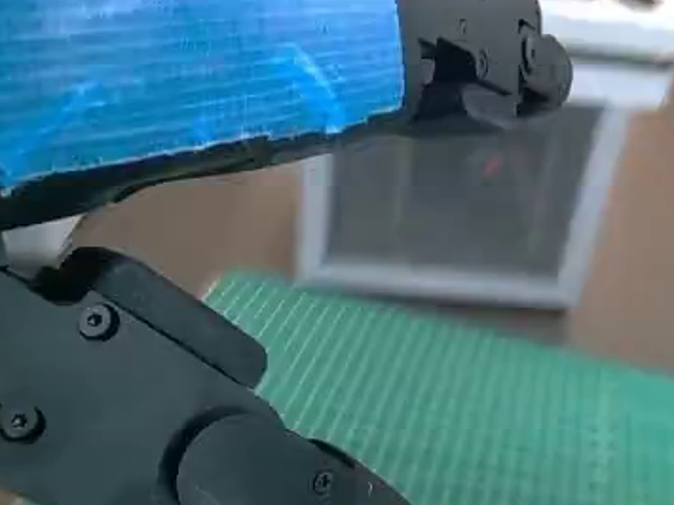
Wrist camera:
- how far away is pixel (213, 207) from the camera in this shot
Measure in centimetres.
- Approximately 197.9cm
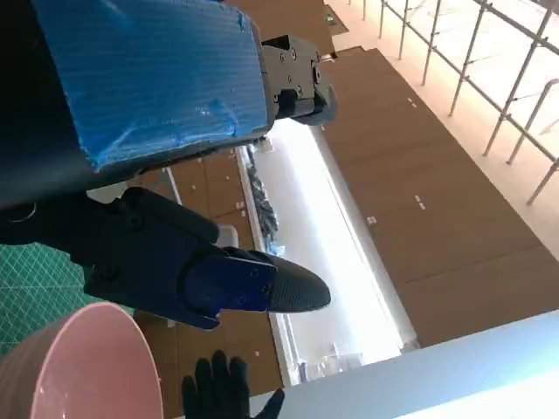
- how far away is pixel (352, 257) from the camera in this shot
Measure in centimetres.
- Approximately 237.9cm
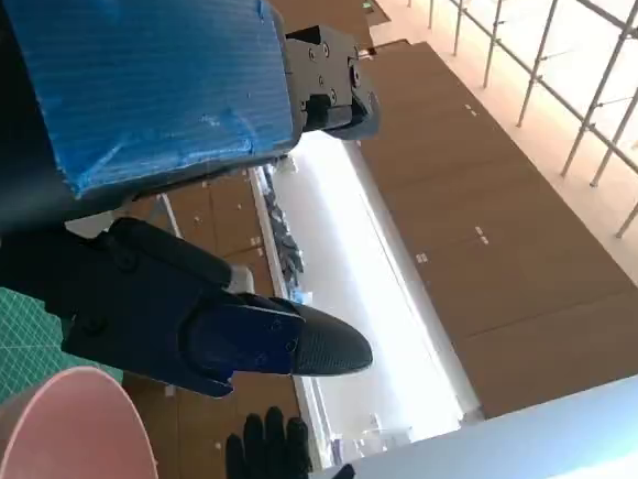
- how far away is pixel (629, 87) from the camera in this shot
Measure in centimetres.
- Approximately 260.1cm
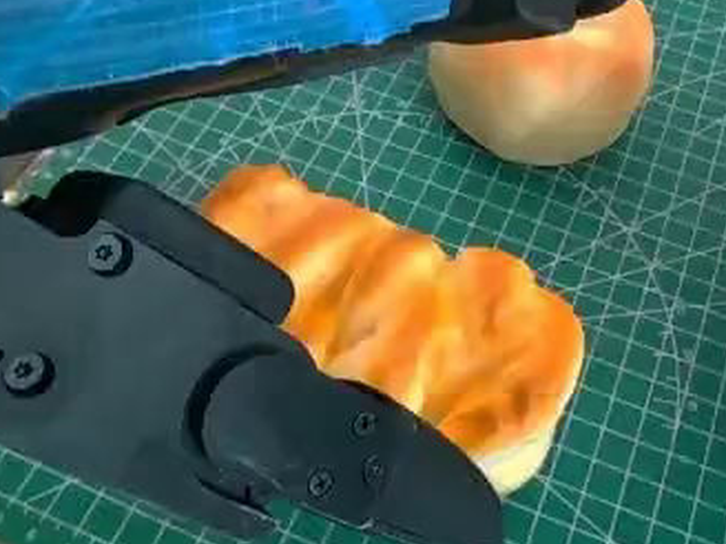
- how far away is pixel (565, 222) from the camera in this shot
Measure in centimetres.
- Approximately 27.5cm
